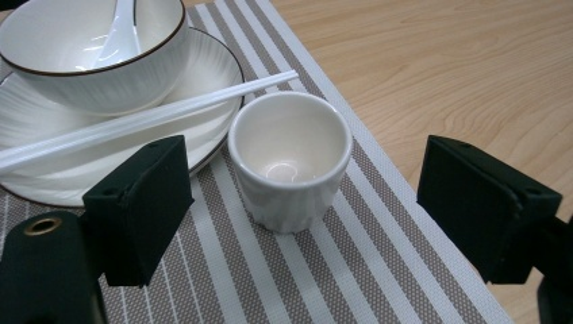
* **nearer the camera, the bowl seen at <91, 60> or the placemat seen at <284, 270>:** the placemat
* **the mat seen at <361, 234> z-depth:** 19.4 centimetres
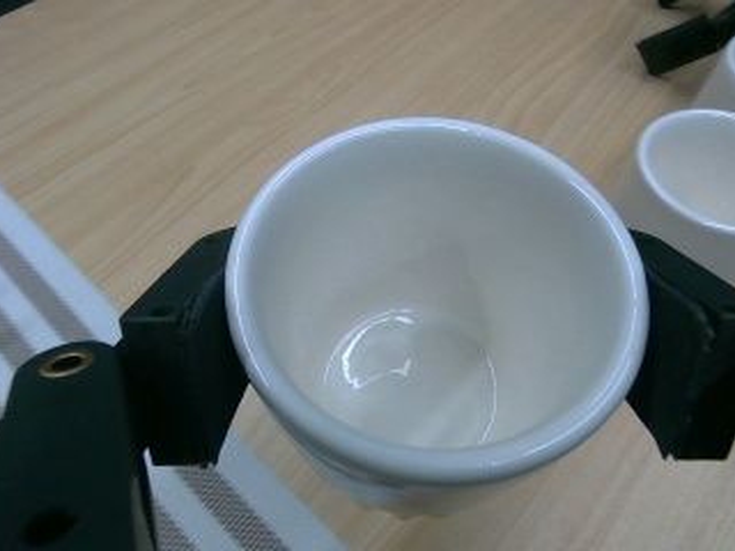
* **nearer the camera, the cup seen at <437, 311> or the surface at <67, 244>:** the cup seen at <437, 311>
* **the surface at <12, 235> z-depth:** 27.8 centimetres
